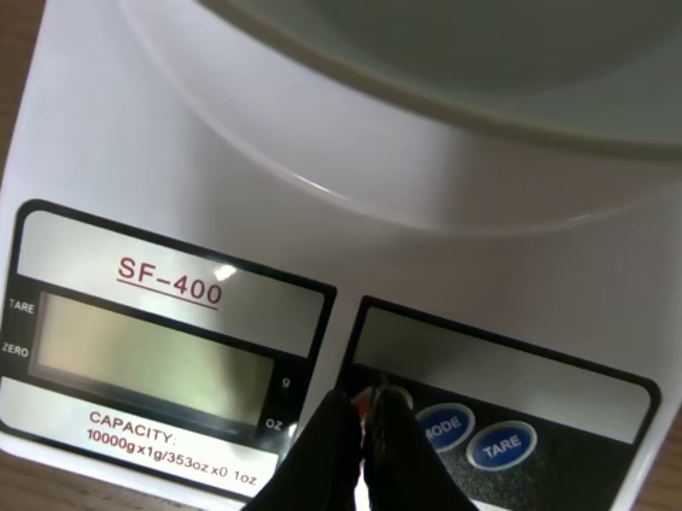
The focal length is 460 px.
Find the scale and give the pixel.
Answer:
(94, 186)

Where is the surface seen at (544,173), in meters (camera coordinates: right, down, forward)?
(0.040, -0.016, 0.088)

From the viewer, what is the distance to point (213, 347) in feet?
0.33

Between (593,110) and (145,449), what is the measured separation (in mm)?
121

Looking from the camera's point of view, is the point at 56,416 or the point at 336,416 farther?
the point at 56,416

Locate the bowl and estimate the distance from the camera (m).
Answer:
(547,58), 0.094 m

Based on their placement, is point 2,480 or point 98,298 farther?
point 2,480

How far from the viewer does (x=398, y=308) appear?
96 millimetres

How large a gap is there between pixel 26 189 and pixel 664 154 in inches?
5.03

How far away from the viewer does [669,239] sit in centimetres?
9.0

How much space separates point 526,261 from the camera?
3.65 inches

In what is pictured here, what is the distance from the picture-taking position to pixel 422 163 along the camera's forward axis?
9.0cm

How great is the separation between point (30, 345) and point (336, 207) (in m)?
0.07

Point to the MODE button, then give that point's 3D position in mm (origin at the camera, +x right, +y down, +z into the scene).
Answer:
(444, 427), at (23, 38, 100)

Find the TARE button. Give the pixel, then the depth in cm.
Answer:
(503,450), 10.0 cm

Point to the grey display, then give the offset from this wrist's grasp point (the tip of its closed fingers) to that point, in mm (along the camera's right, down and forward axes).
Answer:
(157, 356), offset (-44, -12, 7)

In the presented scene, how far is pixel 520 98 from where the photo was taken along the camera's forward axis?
93 millimetres

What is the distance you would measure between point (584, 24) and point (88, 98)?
0.339 ft

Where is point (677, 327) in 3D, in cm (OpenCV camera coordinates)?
(7.1, 1.5, 9.2)

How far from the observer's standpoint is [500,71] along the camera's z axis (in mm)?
95

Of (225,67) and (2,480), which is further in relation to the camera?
(2,480)

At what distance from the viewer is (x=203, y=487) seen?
108 millimetres
